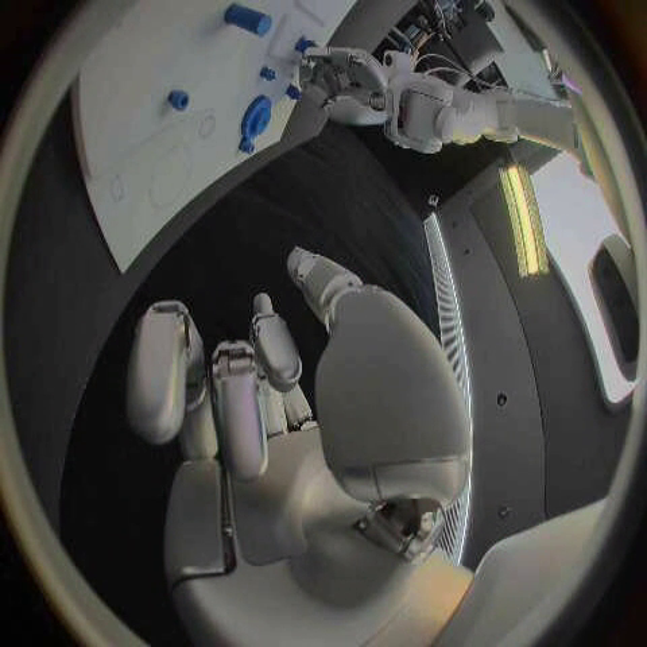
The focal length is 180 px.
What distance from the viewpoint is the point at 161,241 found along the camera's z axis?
0.19 m

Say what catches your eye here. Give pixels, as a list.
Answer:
- board (148,135)

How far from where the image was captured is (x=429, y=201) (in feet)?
7.92

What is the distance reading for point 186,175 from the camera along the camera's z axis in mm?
161

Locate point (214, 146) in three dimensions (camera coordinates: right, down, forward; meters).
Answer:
(-0.137, -0.189, 0.174)

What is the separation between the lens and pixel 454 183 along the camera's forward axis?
2.10m

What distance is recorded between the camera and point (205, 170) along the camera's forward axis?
190 millimetres

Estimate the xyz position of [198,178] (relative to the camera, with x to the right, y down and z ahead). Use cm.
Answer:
(-16.4, -16.0, 18.7)

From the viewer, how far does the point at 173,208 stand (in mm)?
172

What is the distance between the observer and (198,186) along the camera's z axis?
0.20 m

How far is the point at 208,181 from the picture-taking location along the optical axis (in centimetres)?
21.2
